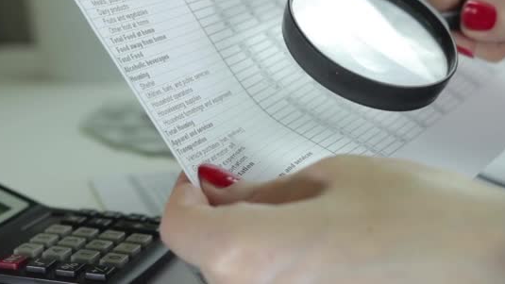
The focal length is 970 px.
**Question:** Let me check the distance from the magnifier lens at (369, 35) to the black magnifier rim at (350, 78). Measure in cm.
**Answer:** 5.4

**Question:** Depth estimate for the black magnifier rim at (350, 78), please. Measure in cm.
**Answer:** 38.9

**Question:** Please tell me the depth of the magnifier lens at (369, 35) as seen from the camera. Measure in cm.
**Answer:** 43.8

